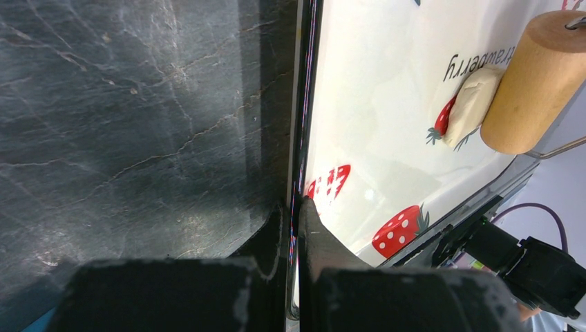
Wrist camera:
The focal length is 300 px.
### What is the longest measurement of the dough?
approx. 6.3 cm

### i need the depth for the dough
approx. 20.1 cm

